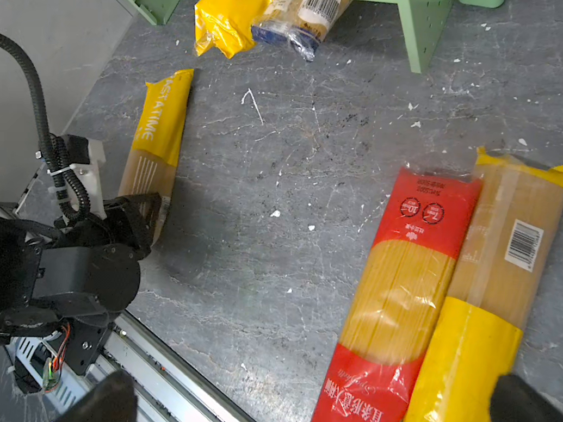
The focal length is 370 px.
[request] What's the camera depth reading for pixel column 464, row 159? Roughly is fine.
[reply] 15 inches.
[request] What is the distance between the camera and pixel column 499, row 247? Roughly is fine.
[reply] 12 inches.
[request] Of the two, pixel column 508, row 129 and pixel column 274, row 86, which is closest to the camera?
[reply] Pixel column 508, row 129.
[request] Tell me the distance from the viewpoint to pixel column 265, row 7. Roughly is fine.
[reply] 14 inches.
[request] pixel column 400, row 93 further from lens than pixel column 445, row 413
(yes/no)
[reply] Yes.
